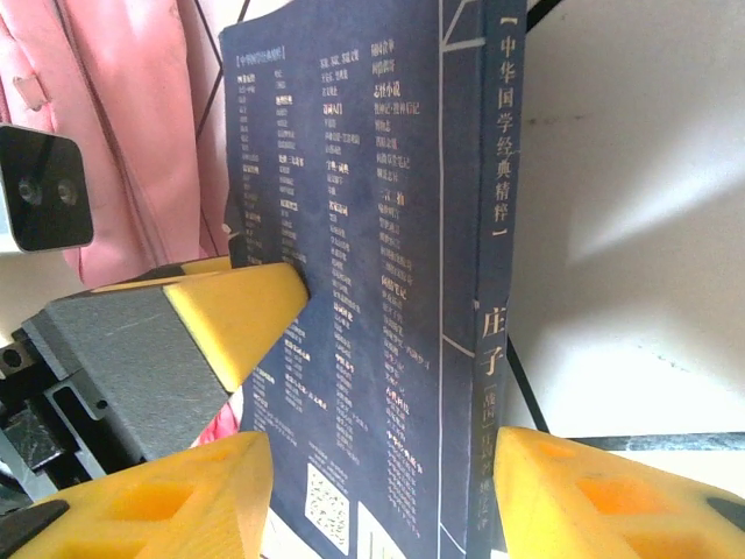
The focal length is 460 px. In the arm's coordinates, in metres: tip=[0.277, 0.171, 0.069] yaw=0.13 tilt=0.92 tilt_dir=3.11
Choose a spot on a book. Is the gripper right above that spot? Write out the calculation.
Book: pixel (361, 233)
Where the gripper would land: (443, 421)
Gap right in the picture ≈ -0.032 m
Gap up in the picture ≈ 0.036 m
Picture right, in the arm's axes = (cos(yaw), sin(yaw)) = (cos(0.13), sin(0.13)) = (0.992, 0.130)
Picture up, in the arm's axes = (-sin(yaw), cos(yaw)) = (-0.130, 0.992)
Move = gap right × picture right + gap up × picture up = -0.032 × (0.992, 0.130) + 0.036 × (-0.130, 0.992) = (-0.036, 0.032) m
New position = tip + move = (0.277, 0.171) + (-0.036, 0.032) = (0.241, 0.203) m
Length of the move = √((-0.036)² + 0.032²) = 0.048 m
Lined up (within 0.02 m)? 0.048 ≥ 0.02, so no
